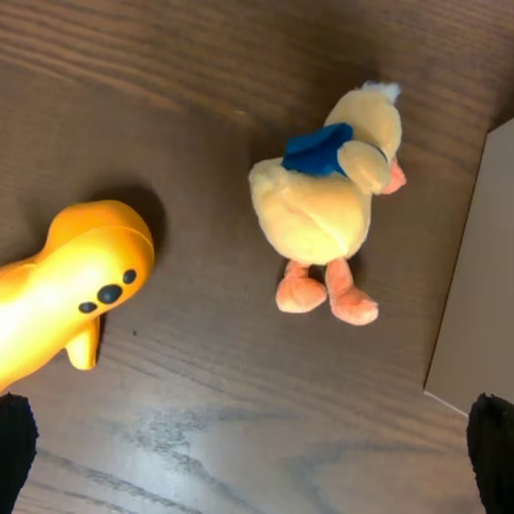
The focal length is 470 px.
**Question:** Should a hand pushing the orange toy at (24,313) toward the gripper rest on its right side, camera's view?
[A] no
[B] yes
**Answer:** [A] no

**Question:** Were the wrist camera rolled upside down about its lens axis, would the yellow plush duck at (314,187) show up to the right or left of the orange toy at (24,313)?
[A] right
[B] left
**Answer:** [B] left

